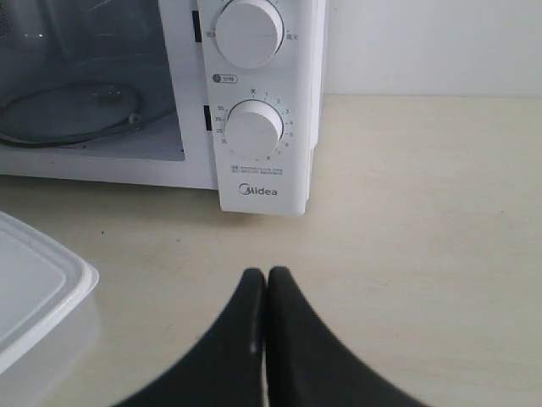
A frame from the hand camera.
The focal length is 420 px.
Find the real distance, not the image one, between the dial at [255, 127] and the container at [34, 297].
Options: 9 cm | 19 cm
19 cm
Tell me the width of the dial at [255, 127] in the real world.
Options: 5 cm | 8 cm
5 cm
